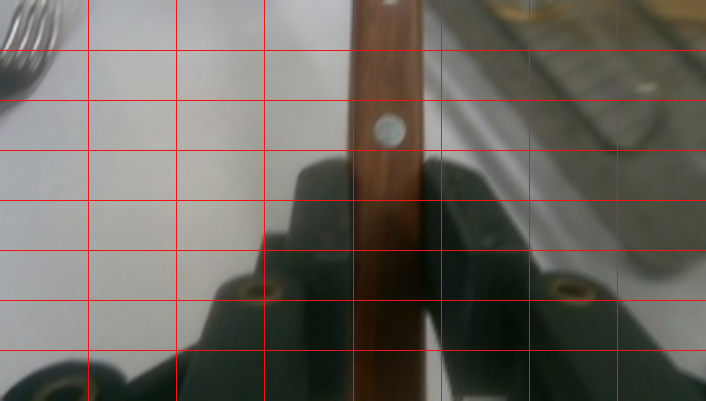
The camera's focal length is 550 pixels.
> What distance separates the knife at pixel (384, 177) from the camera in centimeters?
Roughly 9 centimeters
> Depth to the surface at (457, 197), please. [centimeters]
Roughly 8 centimeters
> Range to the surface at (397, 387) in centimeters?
Roughly 9 centimeters
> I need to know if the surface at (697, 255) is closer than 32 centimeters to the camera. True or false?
True
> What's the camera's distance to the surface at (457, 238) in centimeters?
Roughly 8 centimeters
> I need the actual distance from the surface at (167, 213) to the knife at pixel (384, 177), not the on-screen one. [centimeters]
Roughly 13 centimeters
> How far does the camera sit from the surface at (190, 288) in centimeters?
Roughly 18 centimeters
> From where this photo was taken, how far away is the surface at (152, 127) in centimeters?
Roughly 21 centimeters
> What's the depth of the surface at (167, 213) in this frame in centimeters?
Roughly 19 centimeters
